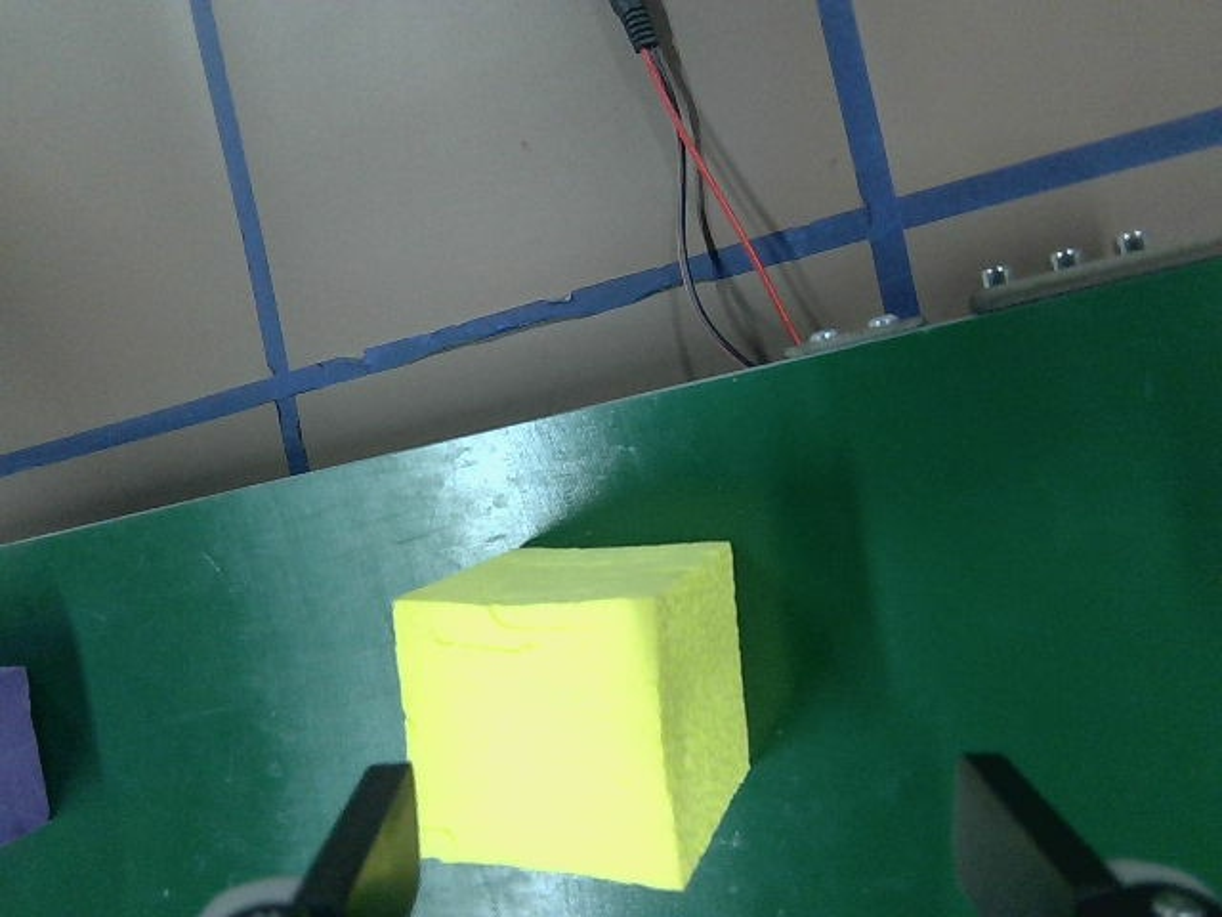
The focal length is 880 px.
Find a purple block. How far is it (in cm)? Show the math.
Location: (23, 791)
Endpoints: (24, 671), (24, 833)
Size in pixels = 833 − 671 = 162 px
True size ≈ 5.5 cm
Depth = focal length × true size / size in pixels = 880 × 5.5 / 162 = 29.9 cm
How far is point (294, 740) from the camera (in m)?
0.27
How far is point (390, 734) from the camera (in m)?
0.26
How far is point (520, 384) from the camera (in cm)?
32.3
